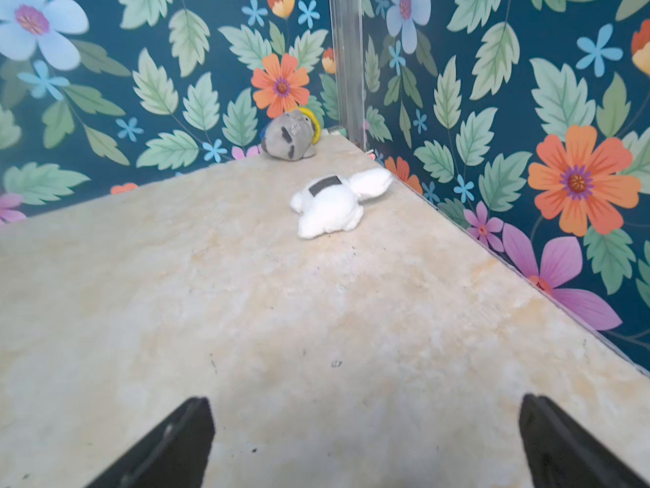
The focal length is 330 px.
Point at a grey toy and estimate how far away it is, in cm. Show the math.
Position in the image: (292, 133)
Edge pixels: (266, 127), (317, 139)
Size in pixels = √((317 − 266)² + (139 − 127)²) = 52 px
Real size ≈ 7.4 cm
Distance from the camera = focal length × real size ÷ size in pixels = 330 × 7.4 ÷ 52 = 47.0 cm
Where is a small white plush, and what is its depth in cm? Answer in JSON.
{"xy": [328, 206], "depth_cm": 32.7}
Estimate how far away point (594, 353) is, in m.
0.232
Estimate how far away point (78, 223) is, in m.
0.382
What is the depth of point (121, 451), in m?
0.194
